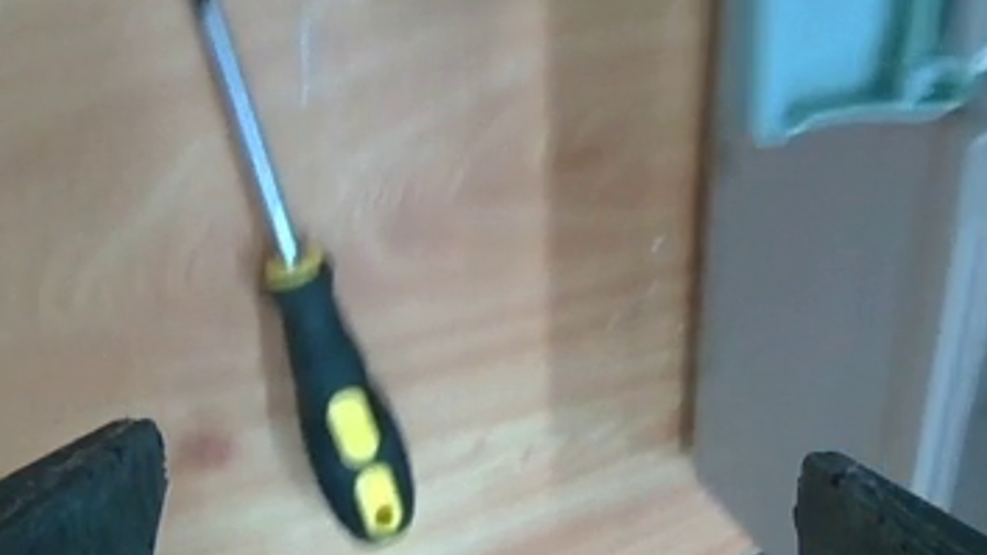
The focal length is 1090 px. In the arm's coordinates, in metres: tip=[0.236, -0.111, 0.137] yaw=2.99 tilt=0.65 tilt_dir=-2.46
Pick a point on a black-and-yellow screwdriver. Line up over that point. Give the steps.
Black-and-yellow screwdriver: pixel (347, 425)
Where the gripper would land: (229, 192)
Gap right in the image ≈ 0.021 m
Gap up in the image ≈ -0.057 m
Image right, in the arm's axes = (cos(yaw), sin(yaw)) = (cos(2.99), sin(2.99)) = (-0.989, 0.151)
Image up, in the arm's axes = (-sin(yaw), cos(yaw)) = (-0.151, -0.989)
Move = gap right × image right + gap up × image up = 0.021 × (-0.989, 0.151) + (-0.057) × (-0.151, -0.989) = (-0.012, 0.060) m
New position = tip + move = (0.236, -0.111) + (-0.012, 0.060) = (0.224, -0.051) m
Length of the move = √((-0.012)² + 0.060²) = 0.061 m
Lined up already (within 0.02 m)? 0.061 ≥ 0.02, so no
